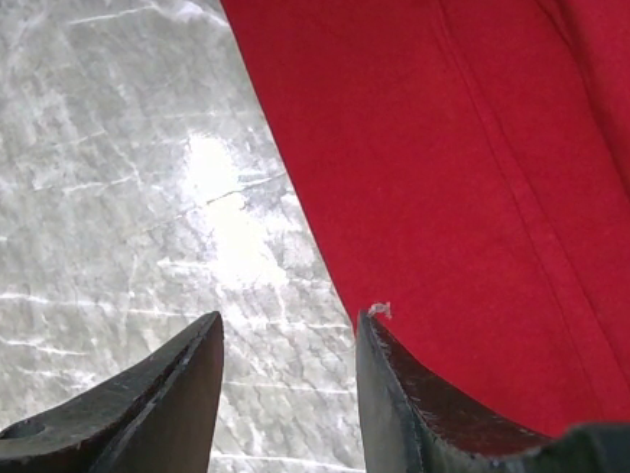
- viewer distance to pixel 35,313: 13.6 inches
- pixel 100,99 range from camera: 13.6 inches
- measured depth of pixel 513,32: 11.5 inches
